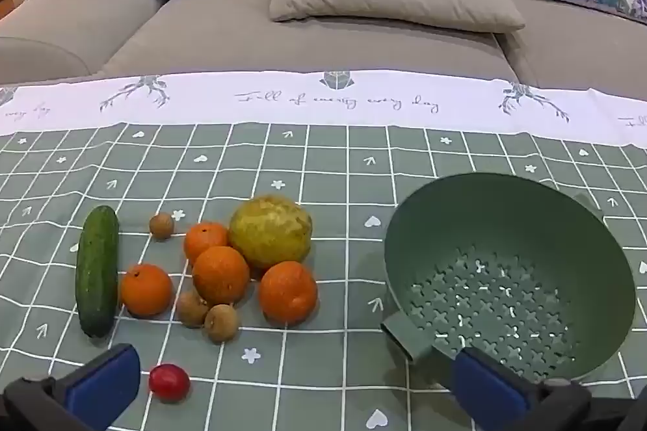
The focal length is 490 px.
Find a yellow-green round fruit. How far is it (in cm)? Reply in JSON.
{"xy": [270, 230], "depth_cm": 38.6}
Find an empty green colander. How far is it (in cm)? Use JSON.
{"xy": [508, 274], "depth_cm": 39.8}
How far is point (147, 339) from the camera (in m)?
0.38
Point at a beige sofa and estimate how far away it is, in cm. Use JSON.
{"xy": [306, 43], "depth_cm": 75.3}
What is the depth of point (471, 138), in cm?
56.0
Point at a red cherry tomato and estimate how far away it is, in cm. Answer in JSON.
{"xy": [170, 381], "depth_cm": 32.8}
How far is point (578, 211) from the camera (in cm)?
35.6
